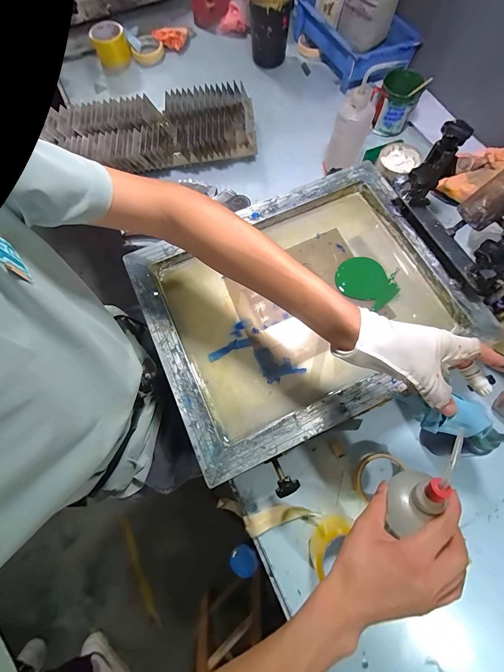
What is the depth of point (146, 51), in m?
0.854
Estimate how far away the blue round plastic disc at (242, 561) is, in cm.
48.6
